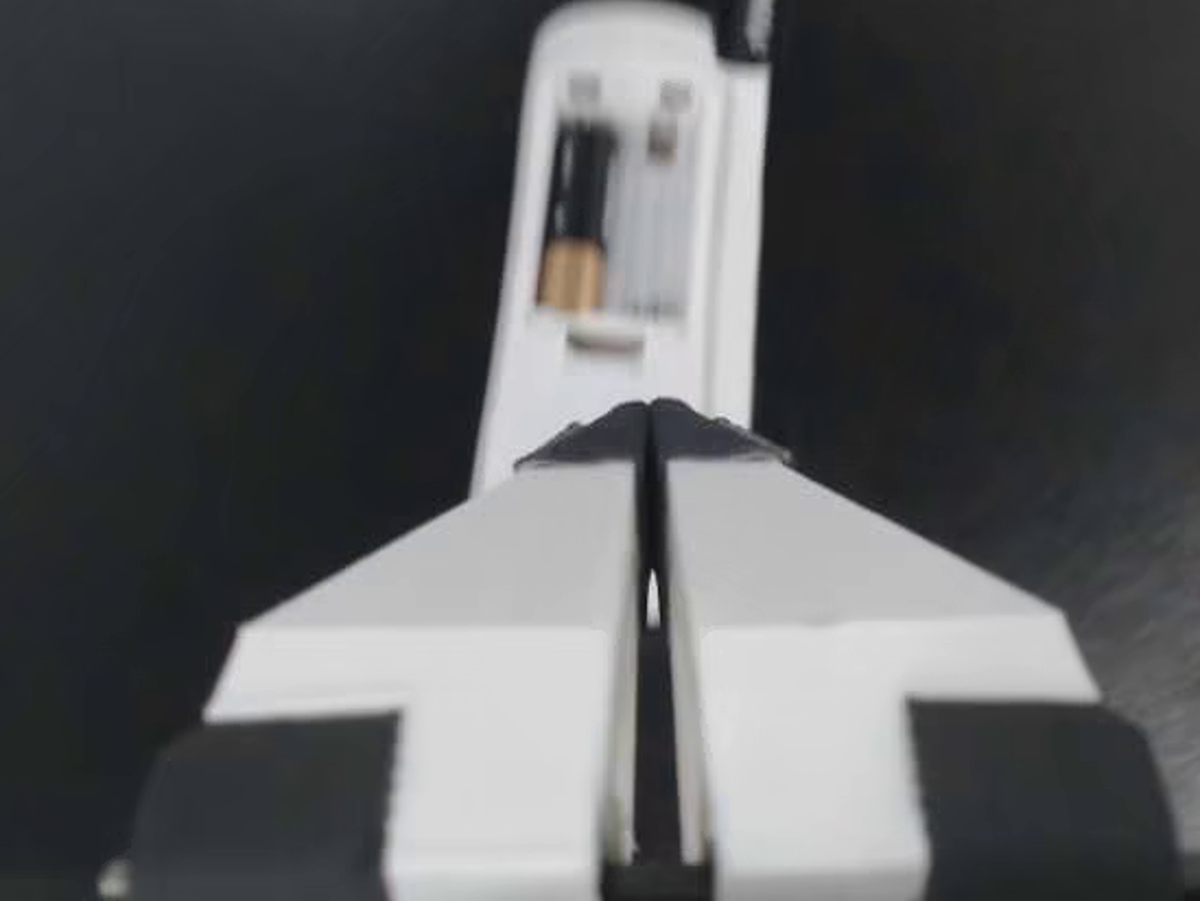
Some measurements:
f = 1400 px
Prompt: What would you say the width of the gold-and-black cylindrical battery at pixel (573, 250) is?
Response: 1.1 centimeters

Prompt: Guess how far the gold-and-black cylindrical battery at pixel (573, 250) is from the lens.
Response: It's 28.2 centimeters away.

